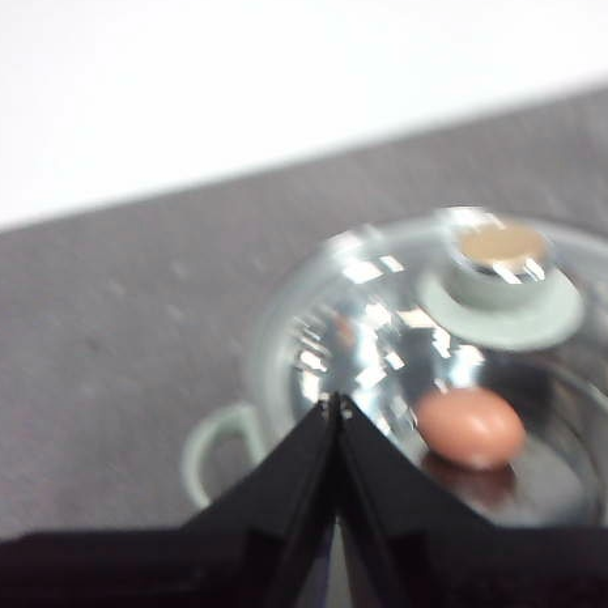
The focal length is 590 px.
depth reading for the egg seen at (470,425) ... 336 millimeters.
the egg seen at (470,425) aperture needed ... 61 millimeters.
